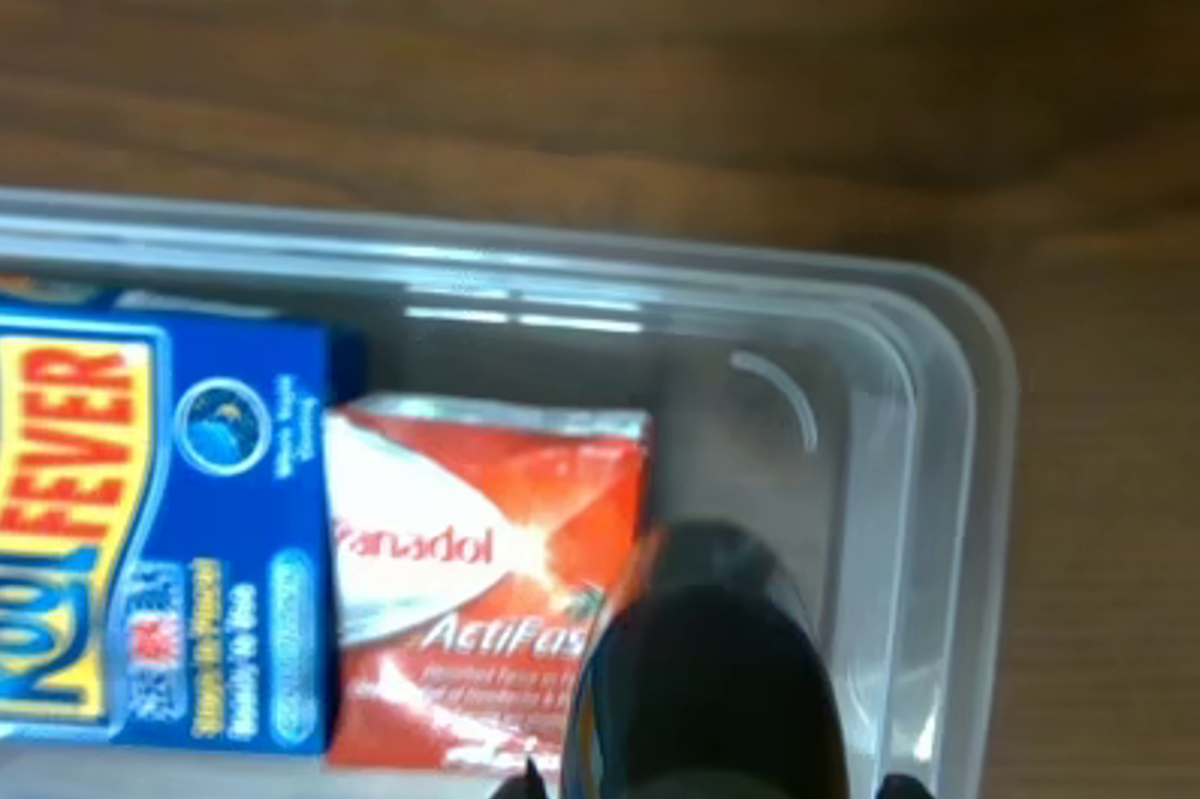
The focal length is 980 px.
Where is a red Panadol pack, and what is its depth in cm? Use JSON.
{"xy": [486, 489], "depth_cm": 22.1}
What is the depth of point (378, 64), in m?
0.24
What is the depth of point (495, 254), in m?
0.24
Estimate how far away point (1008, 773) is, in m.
0.27
